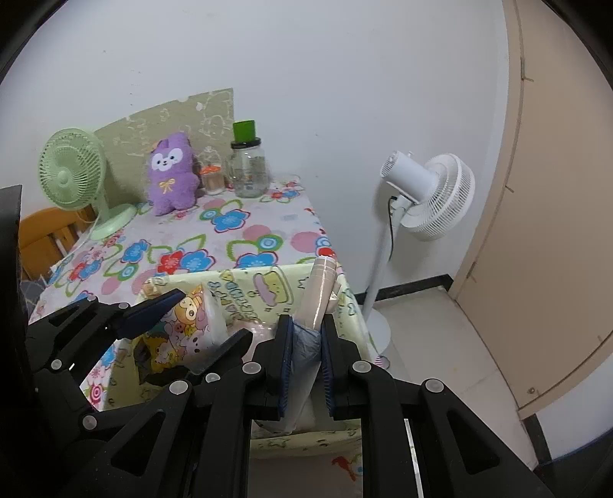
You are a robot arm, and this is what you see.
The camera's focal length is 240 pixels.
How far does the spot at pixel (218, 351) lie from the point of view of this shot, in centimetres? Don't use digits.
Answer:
Eleven centimetres
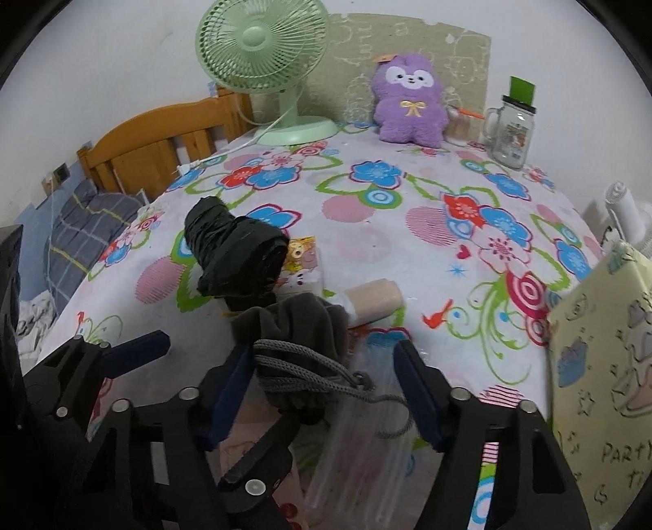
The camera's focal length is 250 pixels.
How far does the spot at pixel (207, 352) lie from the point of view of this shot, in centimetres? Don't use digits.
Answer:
Fifteen centimetres
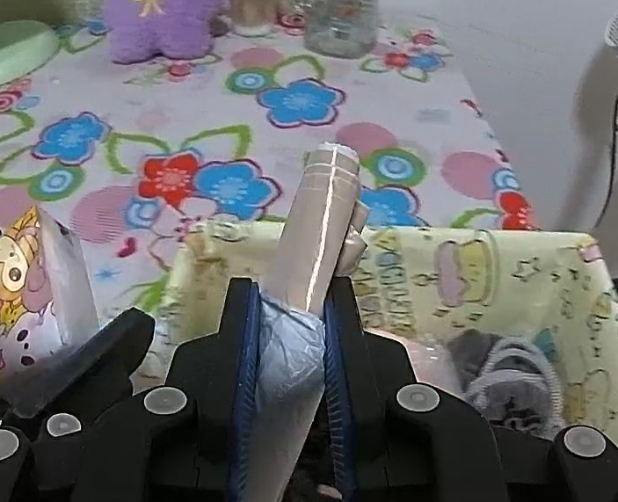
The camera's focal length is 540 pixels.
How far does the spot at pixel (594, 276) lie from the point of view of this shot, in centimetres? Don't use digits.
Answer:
Twenty-three centimetres
